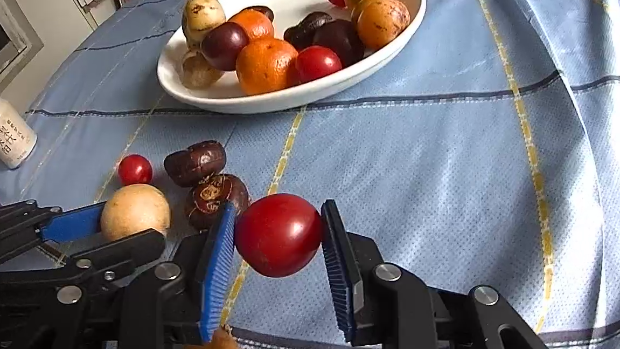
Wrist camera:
(1) If this photo were rotated a quarter turn clockwise, would the tan round fruit at (137,206) end up above or below the red tomato at (278,233)?
Solution: above
(2) Would the horizontal pixel coordinate of the centre be larger than that of the dark brown fruit at (188,165)?
Solution: yes
(3) Of the left or right border of the picture, which does the tan round fruit at (137,206) sit nearer to?
Solution: left
(4) With y measured upward from the image's bottom edge, which of the dark brown fruit at (188,165) or the red tomato at (278,233) comes first when sorting by y ascending?
Solution: the red tomato
(5) Cropping in from just one edge, from which edge, bottom or top, would the red tomato at (278,233) survive longer than the dark brown fruit at (188,165)?
Solution: top
